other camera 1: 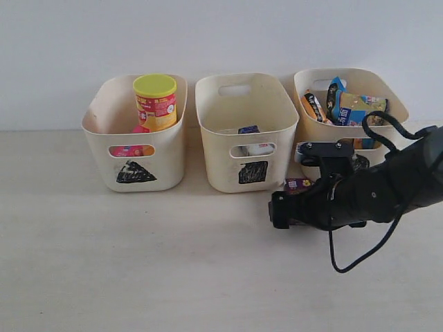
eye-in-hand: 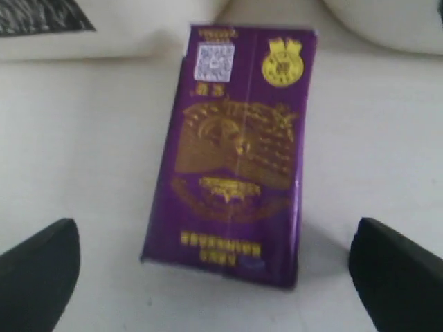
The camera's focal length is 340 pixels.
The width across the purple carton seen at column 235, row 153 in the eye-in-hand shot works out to 46 millimeters.
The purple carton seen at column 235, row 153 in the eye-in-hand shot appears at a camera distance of 111 millimeters.
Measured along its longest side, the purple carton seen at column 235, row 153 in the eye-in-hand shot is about 83 millimeters.
